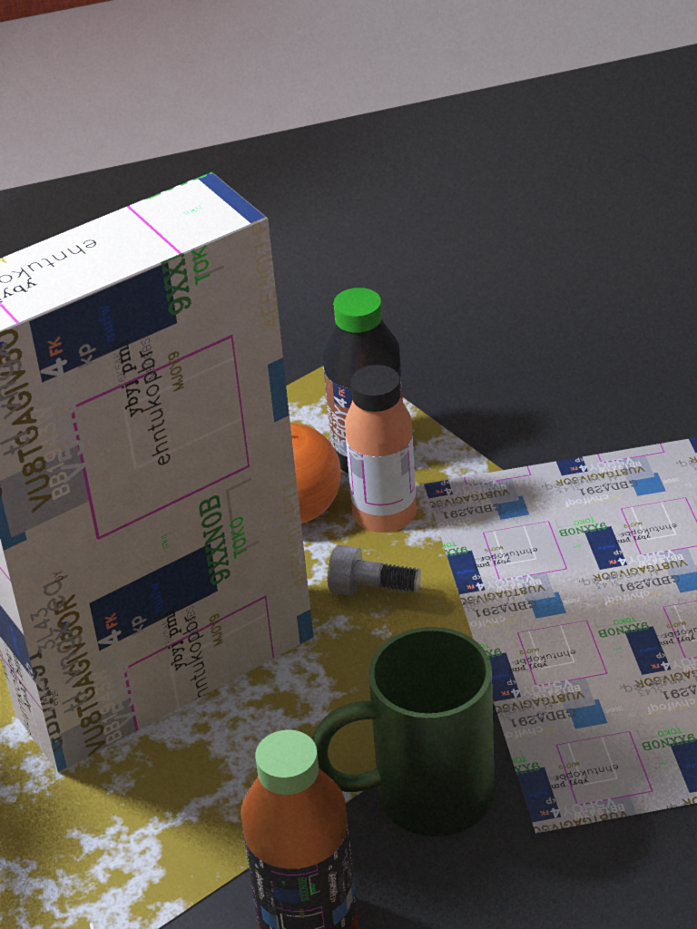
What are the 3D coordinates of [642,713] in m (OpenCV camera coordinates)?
(0.170, 0.145, 1.150)

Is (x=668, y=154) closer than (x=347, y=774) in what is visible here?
No

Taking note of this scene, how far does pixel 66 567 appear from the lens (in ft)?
3.48

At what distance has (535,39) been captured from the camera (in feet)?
10.22

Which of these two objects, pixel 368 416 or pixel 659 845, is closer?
pixel 659 845

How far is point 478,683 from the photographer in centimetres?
108.0

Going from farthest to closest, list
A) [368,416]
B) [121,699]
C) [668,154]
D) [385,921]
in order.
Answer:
[668,154] > [368,416] > [121,699] > [385,921]

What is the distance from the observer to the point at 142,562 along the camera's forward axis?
1.09 m

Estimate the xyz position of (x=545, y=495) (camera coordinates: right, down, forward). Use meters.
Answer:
(0.129, 0.020, 1.296)

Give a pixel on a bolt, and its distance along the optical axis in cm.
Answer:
[367, 573], 122.2 cm

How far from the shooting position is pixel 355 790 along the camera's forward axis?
42.96 inches

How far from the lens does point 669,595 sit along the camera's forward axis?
1220mm

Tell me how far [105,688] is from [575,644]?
284 millimetres

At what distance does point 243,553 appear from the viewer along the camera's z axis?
1.14 meters

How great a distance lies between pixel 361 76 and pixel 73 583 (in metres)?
2.11

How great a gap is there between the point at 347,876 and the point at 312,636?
0.23m

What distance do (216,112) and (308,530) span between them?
182.6cm

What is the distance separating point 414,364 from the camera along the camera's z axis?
1410 mm
